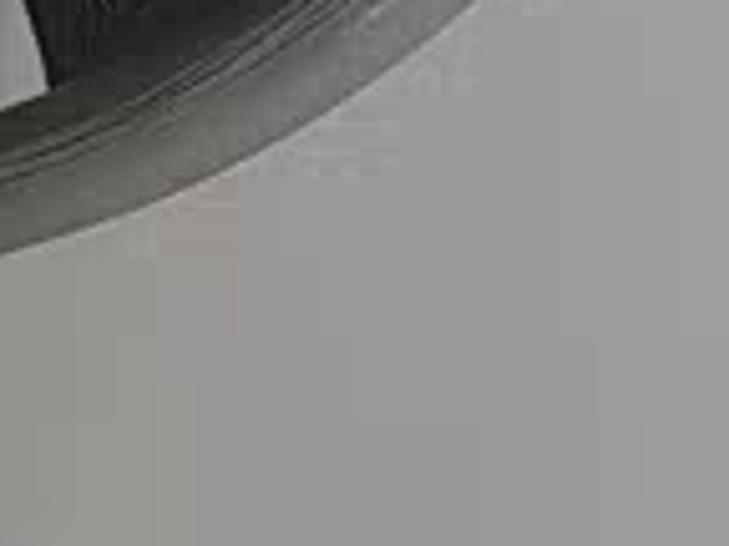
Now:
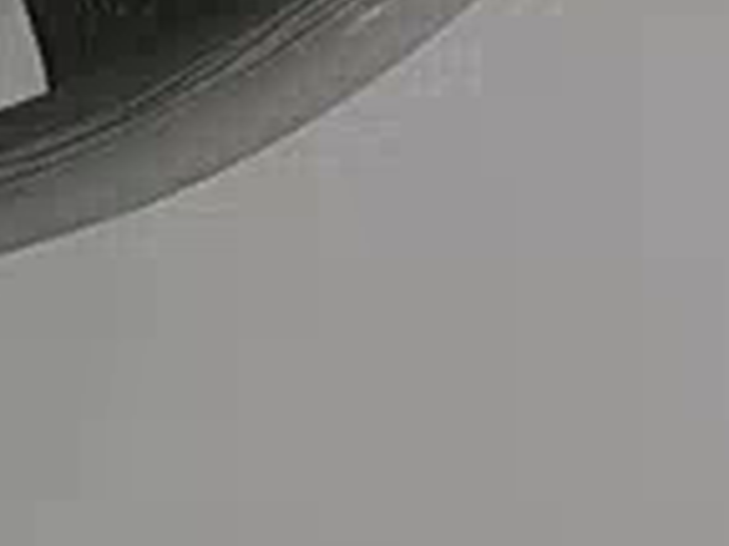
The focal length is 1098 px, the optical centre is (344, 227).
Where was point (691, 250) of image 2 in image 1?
[678, 106]
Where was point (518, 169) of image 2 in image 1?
[514, 33]
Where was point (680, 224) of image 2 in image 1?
[668, 82]
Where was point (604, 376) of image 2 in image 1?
[599, 228]
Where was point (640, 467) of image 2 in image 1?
[634, 313]
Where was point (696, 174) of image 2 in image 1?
[682, 33]
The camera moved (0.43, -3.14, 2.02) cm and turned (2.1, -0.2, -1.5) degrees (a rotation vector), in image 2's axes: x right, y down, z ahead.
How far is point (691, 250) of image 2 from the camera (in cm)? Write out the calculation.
In image 1: (678, 106)
Lens distortion: small
Corrected for the turn = (678, 106) rotated by (-2.1, 0.2, 1.5) degrees = (684, 155)
Disparity in y = 155 − 250 = -95 px
Pixels from centre = 155 − 227 = -72 px
Depth = (focal length × move down − pixels from centre × move ahead) ÷ disparity = (1098 × (-3.14) − (-72) × 2.02) ÷ (-95) = (-3447.72 − (-145.44)) ÷ (-95) = -3302.28 ÷ (-95) = 34.8 cm
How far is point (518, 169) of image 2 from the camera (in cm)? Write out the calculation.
In image 1: (514, 33)
Lens distortion: small
Corrected for the turn = (514, 33) rotated by (-2.1, 0.2, 1.5) degrees = (521, 79)
Disparity in y = 79 − 169 = -90 px
Pixels from centre = 79 − 227 = -148 px
Depth = (focal length × move down − pixels from centre × move ahead) ÷ disparity = (1098 × (-3.14) − (-148) × 2.02) ÷ (-90) = (-3447.72 − (-298.96)) ÷ (-90) = -3148.76 ÷ (-90) = 35.0 cm
